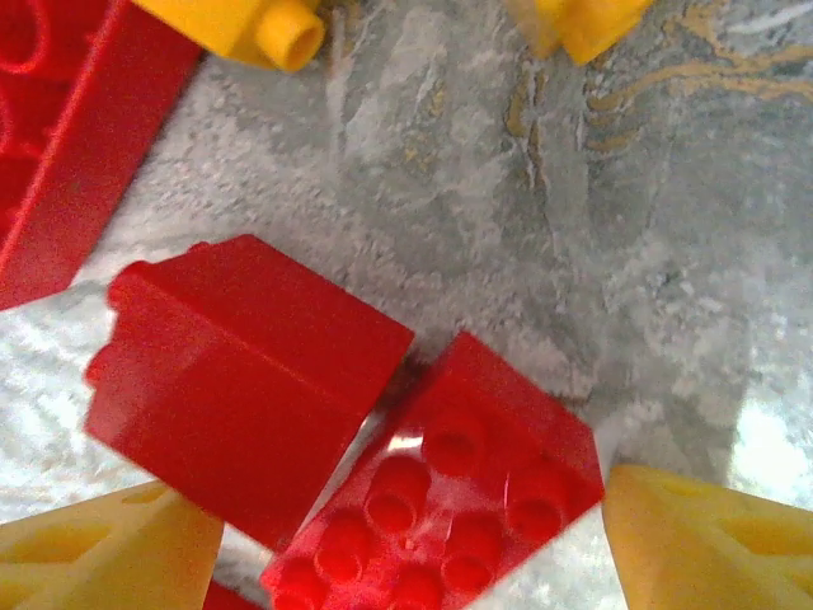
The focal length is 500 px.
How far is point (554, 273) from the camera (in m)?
0.085
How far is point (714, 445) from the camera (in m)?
0.088
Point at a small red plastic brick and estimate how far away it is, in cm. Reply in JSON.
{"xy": [480, 467], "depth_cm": 7.8}
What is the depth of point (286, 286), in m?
0.084
